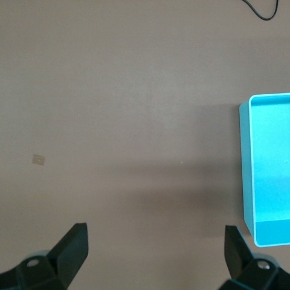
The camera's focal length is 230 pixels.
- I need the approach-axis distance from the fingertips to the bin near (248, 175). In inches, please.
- 13.8 in.
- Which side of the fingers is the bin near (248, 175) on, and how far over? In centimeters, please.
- 18.0 cm to the right.
